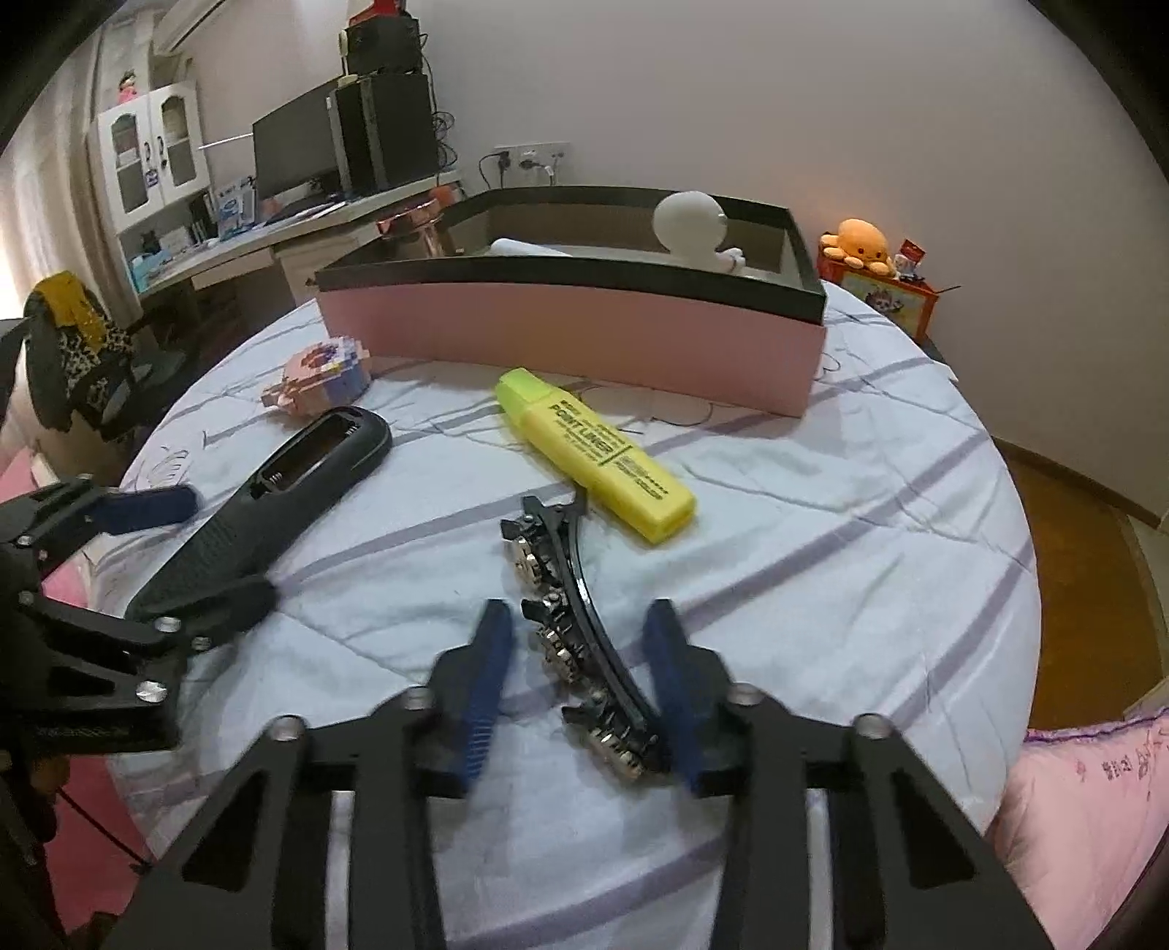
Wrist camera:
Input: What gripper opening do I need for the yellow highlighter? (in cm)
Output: 2.4cm.
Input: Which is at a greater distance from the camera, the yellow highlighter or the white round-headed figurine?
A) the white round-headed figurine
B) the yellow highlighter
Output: A) the white round-headed figurine
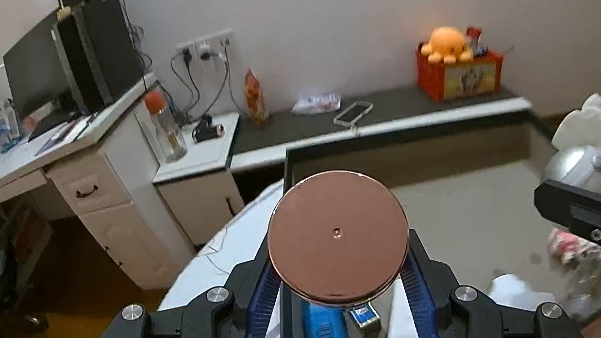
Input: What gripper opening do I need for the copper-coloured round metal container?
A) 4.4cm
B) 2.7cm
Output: A) 4.4cm
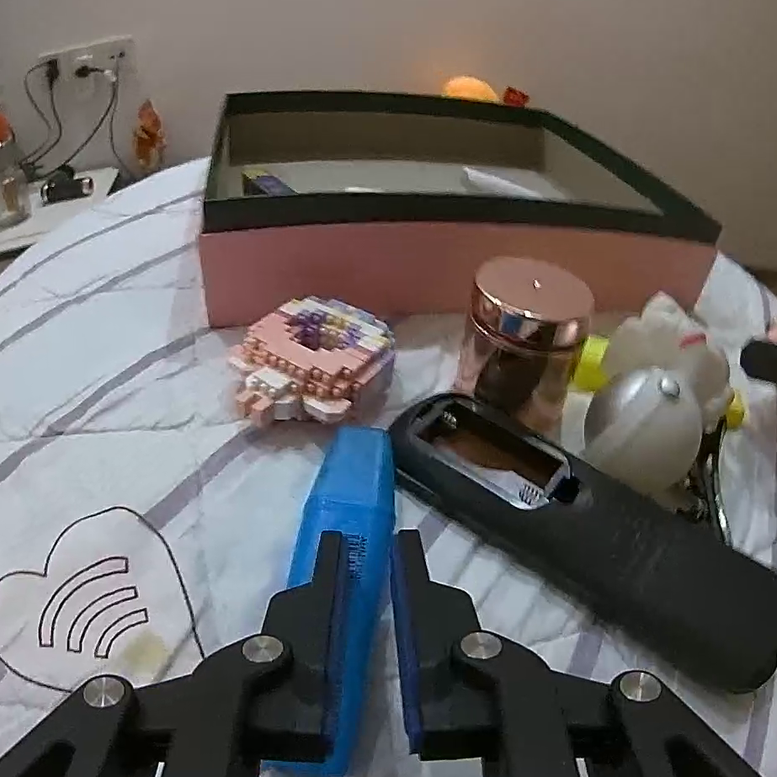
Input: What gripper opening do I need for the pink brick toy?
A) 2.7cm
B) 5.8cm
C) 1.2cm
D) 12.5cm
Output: B) 5.8cm
